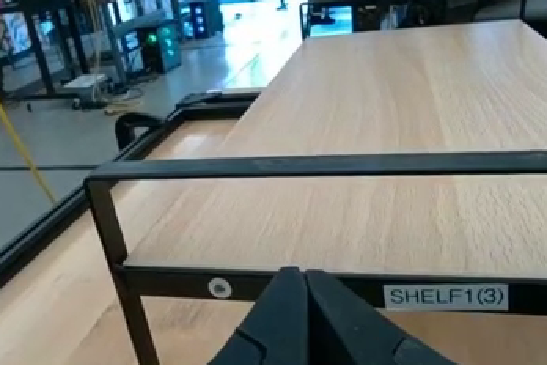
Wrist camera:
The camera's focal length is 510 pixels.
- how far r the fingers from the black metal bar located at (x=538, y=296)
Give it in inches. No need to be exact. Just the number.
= 3
